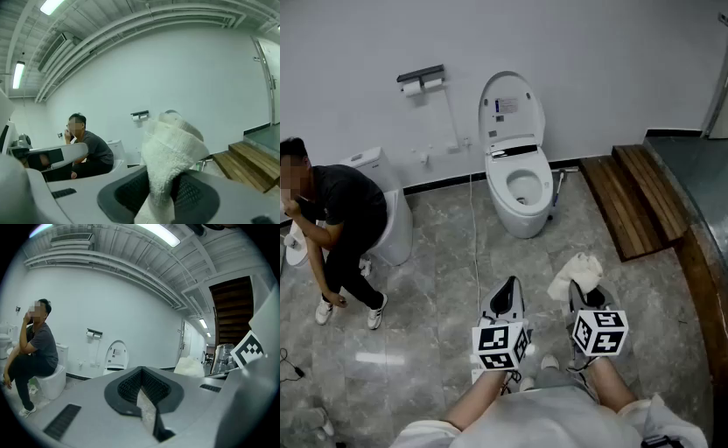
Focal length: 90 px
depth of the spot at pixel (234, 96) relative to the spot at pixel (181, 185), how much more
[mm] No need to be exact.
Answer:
897
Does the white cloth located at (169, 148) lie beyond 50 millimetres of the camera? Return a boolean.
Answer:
True
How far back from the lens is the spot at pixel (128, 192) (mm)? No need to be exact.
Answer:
57
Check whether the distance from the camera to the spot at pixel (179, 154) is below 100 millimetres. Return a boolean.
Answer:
True
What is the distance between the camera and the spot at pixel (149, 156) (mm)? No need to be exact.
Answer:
86
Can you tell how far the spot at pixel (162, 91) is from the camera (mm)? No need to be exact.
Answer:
1375
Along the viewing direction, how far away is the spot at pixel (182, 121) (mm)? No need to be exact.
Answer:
84
